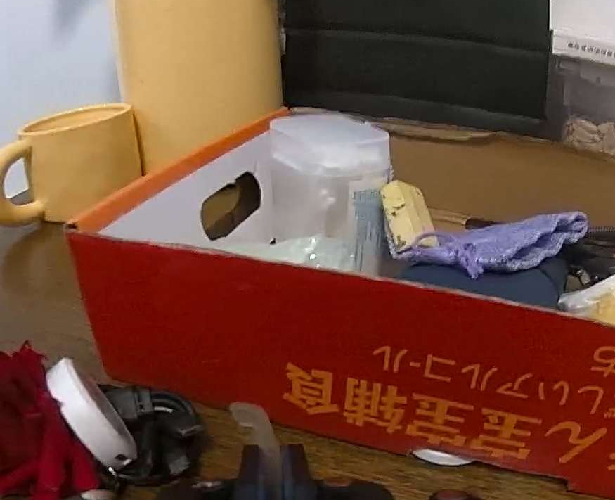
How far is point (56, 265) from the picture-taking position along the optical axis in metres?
0.314

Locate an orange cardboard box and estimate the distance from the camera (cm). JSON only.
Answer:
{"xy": [341, 334], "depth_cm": 15.3}

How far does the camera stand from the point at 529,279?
0.192m

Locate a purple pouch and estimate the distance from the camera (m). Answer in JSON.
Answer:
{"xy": [516, 242], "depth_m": 0.195}

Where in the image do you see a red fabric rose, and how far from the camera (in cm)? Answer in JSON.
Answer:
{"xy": [24, 432], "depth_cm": 13.3}

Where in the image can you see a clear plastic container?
(327, 165)

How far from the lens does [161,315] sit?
0.578 ft

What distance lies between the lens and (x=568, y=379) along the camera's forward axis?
5.20 inches

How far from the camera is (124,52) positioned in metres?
0.403

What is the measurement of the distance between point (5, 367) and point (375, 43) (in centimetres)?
43.1

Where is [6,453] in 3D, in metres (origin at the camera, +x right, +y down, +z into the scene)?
(-0.092, 0.059, 0.131)

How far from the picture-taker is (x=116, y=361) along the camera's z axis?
19.9cm

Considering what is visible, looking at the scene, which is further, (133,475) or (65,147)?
(65,147)

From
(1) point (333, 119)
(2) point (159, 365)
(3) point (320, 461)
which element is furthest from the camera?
(1) point (333, 119)

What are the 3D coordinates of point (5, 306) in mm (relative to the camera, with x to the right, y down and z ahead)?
(-177, 28, 269)

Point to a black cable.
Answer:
(158,432)

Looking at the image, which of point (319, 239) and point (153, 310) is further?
point (319, 239)

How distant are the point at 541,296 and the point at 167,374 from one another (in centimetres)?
14.7

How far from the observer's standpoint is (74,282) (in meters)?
0.292

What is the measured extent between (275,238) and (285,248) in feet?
0.300

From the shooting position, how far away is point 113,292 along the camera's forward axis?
180 mm

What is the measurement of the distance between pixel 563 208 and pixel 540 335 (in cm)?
23.2
